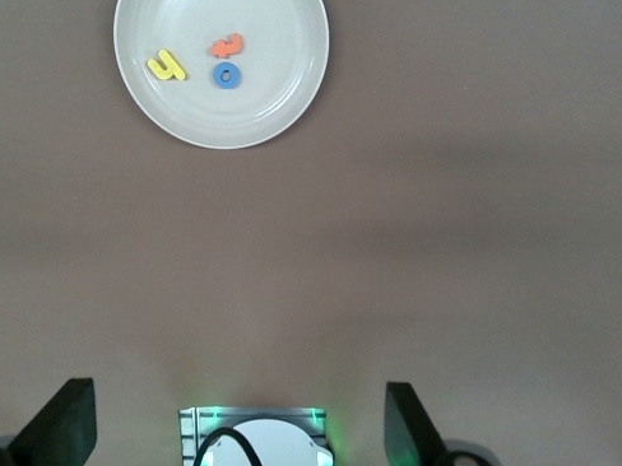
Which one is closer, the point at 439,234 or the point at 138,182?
the point at 138,182

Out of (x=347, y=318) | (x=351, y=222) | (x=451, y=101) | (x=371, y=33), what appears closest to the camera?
(x=371, y=33)

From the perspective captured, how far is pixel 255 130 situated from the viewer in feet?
1.607

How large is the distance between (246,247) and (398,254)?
17.4 centimetres

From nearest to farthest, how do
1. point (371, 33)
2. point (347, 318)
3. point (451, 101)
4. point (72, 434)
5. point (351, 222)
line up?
point (72, 434)
point (371, 33)
point (451, 101)
point (351, 222)
point (347, 318)

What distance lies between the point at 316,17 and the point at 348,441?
0.542 meters

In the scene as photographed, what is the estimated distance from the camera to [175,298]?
1.887 ft

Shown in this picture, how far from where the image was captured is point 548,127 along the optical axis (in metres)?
0.530

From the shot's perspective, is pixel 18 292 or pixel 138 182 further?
pixel 18 292

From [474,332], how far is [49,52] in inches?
22.53

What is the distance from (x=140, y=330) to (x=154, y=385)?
0.275ft

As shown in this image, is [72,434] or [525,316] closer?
[72,434]

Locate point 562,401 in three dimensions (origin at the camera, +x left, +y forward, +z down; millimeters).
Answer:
(-333, 683, 224)

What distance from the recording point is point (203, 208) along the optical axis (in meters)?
0.533

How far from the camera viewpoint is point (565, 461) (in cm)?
72.9

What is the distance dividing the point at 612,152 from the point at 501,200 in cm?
12.6

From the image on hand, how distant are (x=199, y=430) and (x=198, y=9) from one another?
523 mm

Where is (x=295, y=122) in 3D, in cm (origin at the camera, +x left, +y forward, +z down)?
(1.7, 50.3, -11.3)

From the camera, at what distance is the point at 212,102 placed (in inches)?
19.09

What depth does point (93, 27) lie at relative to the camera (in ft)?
1.471

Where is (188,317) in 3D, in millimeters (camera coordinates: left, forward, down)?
(148, 587, 101)

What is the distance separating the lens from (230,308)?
0.587 metres

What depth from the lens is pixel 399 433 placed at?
13.3 cm
